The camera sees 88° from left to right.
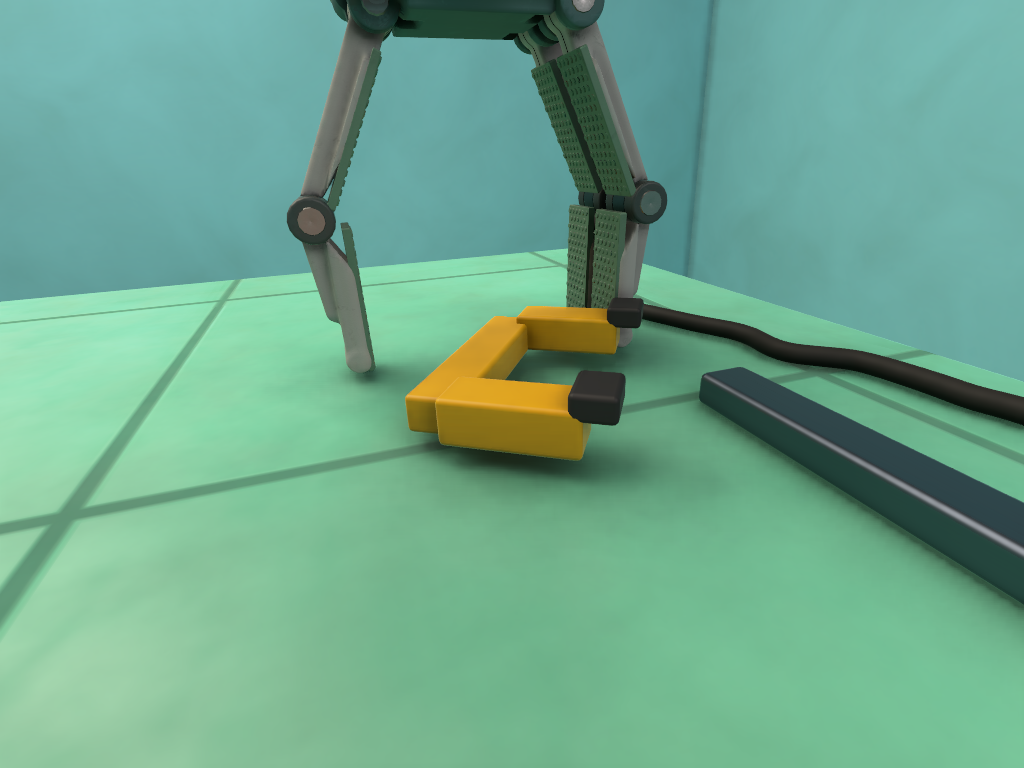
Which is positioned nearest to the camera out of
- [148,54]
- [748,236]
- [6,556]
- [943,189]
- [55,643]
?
[55,643]

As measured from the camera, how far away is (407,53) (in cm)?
179.3

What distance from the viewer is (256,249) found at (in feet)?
6.123

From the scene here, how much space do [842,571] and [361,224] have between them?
2.025 meters

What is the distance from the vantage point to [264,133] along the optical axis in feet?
5.735

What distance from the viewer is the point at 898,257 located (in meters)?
1.531

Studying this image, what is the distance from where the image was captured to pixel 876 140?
5.045 ft

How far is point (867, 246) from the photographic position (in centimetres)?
161.5

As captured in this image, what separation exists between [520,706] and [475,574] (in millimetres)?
38

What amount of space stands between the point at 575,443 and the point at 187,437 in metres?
0.158

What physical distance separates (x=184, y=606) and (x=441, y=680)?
7.0 cm

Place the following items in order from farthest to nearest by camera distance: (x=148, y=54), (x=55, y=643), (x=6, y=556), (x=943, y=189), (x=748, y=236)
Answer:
(x=748, y=236), (x=148, y=54), (x=943, y=189), (x=6, y=556), (x=55, y=643)

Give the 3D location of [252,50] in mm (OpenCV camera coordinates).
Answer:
(-818, -1051, 1658)

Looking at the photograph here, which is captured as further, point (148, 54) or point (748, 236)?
point (748, 236)

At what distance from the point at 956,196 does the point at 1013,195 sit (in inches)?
4.97

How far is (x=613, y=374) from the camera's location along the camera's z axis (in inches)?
6.81

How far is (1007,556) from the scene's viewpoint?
0.396 ft

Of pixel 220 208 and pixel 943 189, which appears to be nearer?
pixel 943 189

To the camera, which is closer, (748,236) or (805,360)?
(805,360)

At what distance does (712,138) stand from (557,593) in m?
2.449

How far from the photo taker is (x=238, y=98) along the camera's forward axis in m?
1.692

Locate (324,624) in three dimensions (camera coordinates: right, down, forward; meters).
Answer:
(-0.044, 0.056, 0.123)

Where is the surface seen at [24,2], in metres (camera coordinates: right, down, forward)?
(-1.354, -1.060, 1.461)
